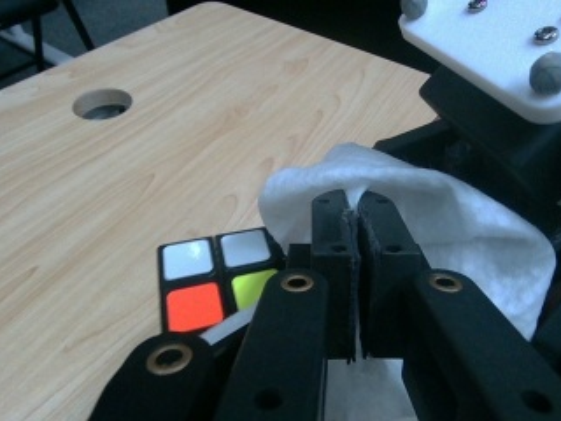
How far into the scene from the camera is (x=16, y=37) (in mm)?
1460

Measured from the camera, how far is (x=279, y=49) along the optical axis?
1.433 ft

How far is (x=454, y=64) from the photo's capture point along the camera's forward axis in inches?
3.28

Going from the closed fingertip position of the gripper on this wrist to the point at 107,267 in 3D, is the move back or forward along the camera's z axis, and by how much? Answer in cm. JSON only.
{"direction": "forward", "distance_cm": 13.4}

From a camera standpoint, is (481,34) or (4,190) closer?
(481,34)

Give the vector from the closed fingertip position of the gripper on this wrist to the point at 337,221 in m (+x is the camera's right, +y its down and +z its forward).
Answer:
(-0.006, -0.005, -0.022)

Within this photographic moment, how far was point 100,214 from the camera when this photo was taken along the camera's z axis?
10.77 inches

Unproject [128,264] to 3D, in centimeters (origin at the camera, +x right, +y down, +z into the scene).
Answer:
(-9.5, 3.4, 24.8)

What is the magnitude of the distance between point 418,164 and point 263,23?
0.40 metres

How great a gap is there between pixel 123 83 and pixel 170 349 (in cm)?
37.4

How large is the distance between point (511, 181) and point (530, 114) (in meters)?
0.03

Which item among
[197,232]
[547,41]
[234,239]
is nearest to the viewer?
[547,41]

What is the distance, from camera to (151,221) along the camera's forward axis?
270mm

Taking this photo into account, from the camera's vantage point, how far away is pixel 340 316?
0.08m

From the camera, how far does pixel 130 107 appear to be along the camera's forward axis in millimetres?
355

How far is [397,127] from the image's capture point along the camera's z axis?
0.35m

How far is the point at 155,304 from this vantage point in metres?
0.23

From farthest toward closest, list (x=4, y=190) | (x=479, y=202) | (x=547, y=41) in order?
(x=4, y=190), (x=479, y=202), (x=547, y=41)

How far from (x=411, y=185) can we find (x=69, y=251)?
8.97 inches

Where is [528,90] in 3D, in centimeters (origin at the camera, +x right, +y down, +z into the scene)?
(4.8, -2.3, 6.9)

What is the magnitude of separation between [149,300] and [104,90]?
0.24 meters

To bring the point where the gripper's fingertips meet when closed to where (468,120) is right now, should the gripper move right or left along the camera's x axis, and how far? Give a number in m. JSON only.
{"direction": "right", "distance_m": 0.029}

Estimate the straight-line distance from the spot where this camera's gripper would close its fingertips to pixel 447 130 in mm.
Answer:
62

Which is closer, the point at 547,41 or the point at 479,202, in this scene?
the point at 547,41

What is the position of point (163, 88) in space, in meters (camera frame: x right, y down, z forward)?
(-0.111, -0.117, 0.377)

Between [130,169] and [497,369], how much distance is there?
0.30 m

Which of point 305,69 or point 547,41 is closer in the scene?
point 547,41
